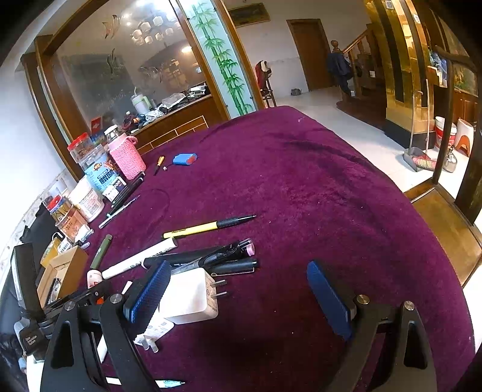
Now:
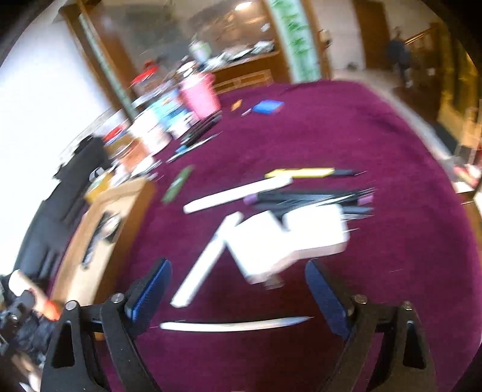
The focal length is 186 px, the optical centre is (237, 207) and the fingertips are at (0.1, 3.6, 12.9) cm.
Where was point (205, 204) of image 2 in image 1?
[117, 270]
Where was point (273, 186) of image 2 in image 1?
[164, 249]
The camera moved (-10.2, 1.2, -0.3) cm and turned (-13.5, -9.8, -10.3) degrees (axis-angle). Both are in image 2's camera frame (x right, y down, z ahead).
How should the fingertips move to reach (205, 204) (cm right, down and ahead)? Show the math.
Match in image 1: (117, 270)
Lens distortion: too large to triangulate
Depth ~ 25.8 cm
Right of the camera = (x - centre x) * depth / focal length = (205 - 237) * 25.8 / 186 = -4.4 cm
Down from the camera = (y - centre y) * depth / focal length = (204 - 207) * 25.8 / 186 = -0.4 cm
Offset = (right, down, depth) - fingertips = (-4.4, -0.4, 25.8) - (0.1, 3.6, 12.9) = (-4.5, -4.0, 12.9) cm
Between the fingers? no
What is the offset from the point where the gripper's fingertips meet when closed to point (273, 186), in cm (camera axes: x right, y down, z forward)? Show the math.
Match in image 1: (164, 249)
Lens distortion: too large to triangulate
Depth ~ 23.8 cm
Right of the camera = (x - centre x) * depth / focal length = (273 - 237) * 23.8 / 186 = 4.6 cm
Down from the camera = (y - centre y) * depth / focal length = (186 - 207) * 23.8 / 186 = -2.7 cm
Offset = (right, down, depth) - fingertips = (4.6, -2.7, 23.8) - (0.1, 3.6, 12.9) = (4.5, -6.3, 10.9) cm
Between the fingers? no
